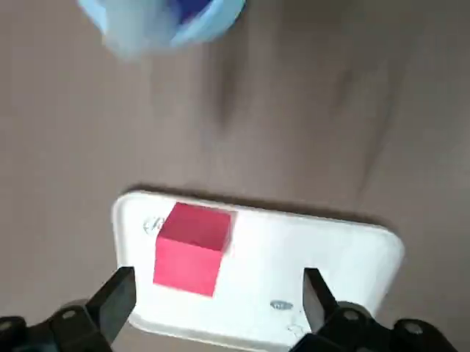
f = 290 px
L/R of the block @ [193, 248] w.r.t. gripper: left
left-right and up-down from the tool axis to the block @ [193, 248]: left: 3.3 cm / down: 2.7 cm
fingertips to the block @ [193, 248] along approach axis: 10.7 cm
